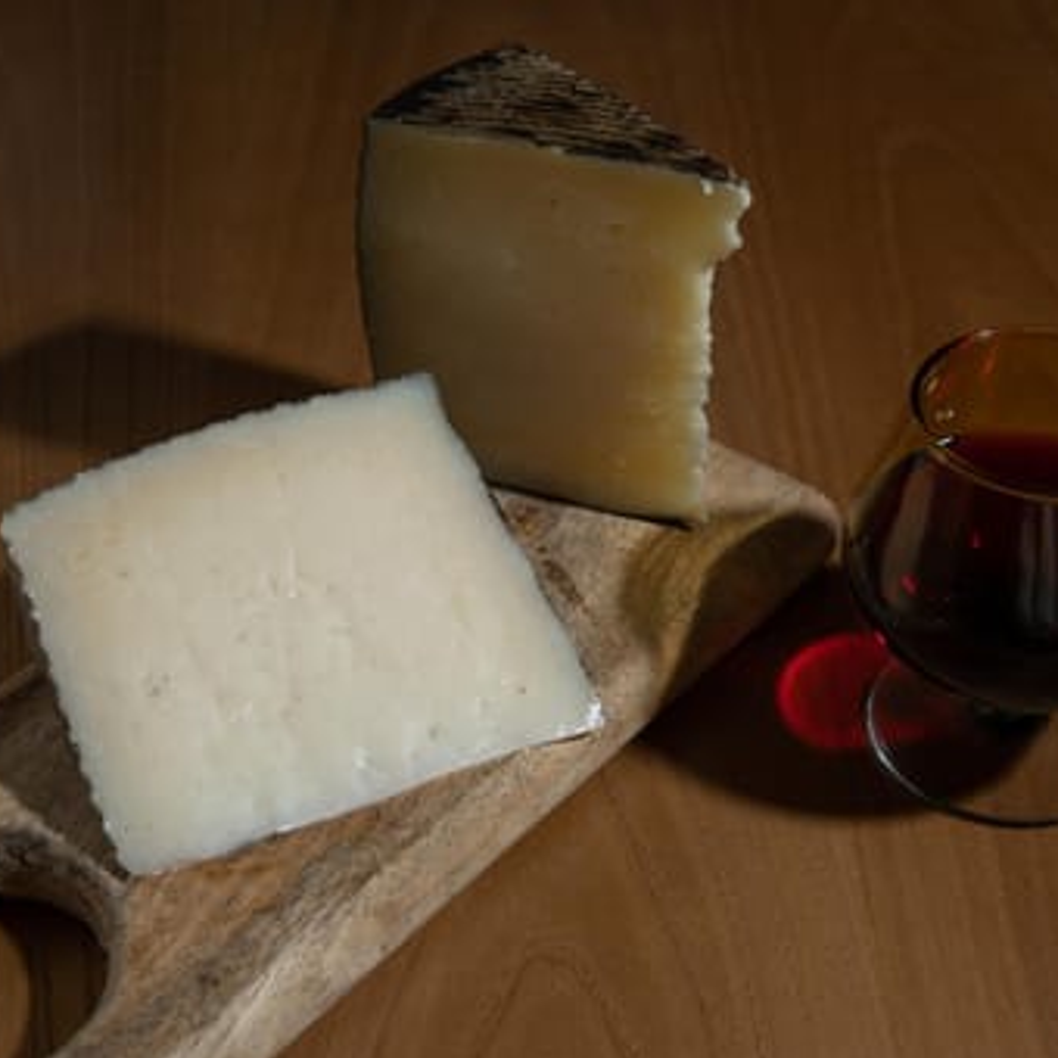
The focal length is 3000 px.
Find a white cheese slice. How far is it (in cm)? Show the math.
Location: (290, 620)
Edges: (48, 651), (539, 589)
Size in the image = √((539 − 48)² + (651 − 589)²) = 495 px
True size ≈ 10.5 cm
Distance = focal length × true size ÷ size in the image = 3000 × 10.5 ÷ 495 = 63.6 cm
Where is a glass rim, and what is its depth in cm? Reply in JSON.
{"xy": [1047, 493], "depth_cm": 59.0}
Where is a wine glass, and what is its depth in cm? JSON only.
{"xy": [1031, 571], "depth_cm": 60.1}
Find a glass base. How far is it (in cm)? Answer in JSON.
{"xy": [1003, 754], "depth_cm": 65.9}
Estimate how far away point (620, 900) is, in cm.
63.0
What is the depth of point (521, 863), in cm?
64.0
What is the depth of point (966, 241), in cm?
81.5
